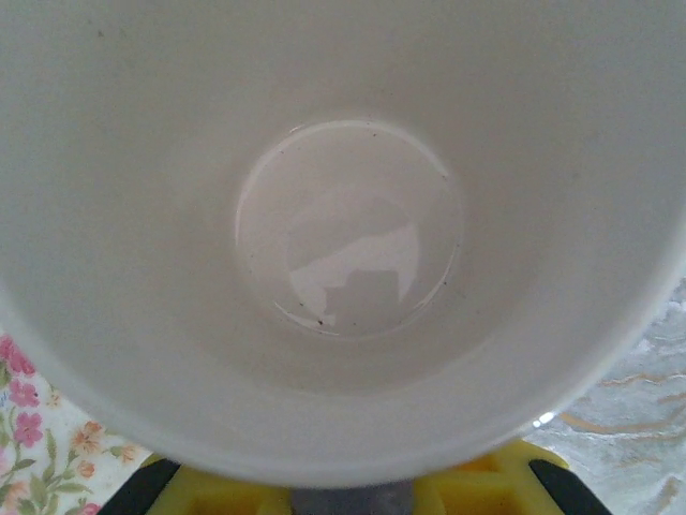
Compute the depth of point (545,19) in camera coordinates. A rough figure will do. 7cm.
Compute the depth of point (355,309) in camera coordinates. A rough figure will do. 13cm.
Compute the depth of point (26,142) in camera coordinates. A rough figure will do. 6cm.
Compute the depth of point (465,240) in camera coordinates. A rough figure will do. 12cm.
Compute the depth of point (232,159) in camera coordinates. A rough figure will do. 12cm.
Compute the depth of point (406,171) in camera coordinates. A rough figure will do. 13cm.
